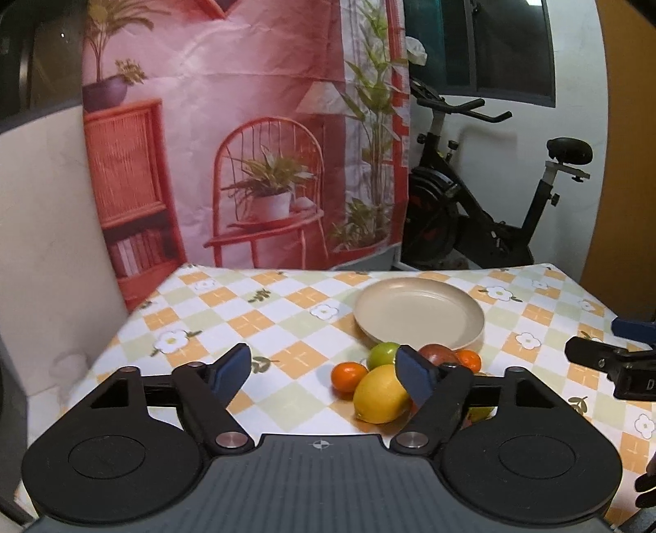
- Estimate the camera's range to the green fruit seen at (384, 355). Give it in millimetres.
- 325 mm
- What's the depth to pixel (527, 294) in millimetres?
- 487 mm
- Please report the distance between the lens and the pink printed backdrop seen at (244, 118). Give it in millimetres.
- 782 mm
